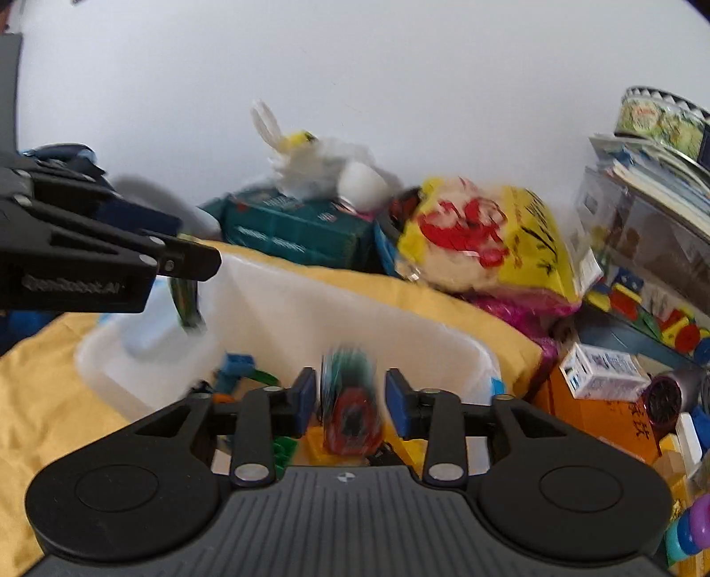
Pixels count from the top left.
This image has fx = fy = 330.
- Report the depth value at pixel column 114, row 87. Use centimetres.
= 67.2
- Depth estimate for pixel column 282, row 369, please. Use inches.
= 12.5
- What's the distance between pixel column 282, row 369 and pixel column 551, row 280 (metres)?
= 0.327
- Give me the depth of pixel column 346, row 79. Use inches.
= 20.7
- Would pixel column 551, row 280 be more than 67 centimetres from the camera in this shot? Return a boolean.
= false
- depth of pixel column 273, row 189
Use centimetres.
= 58.5
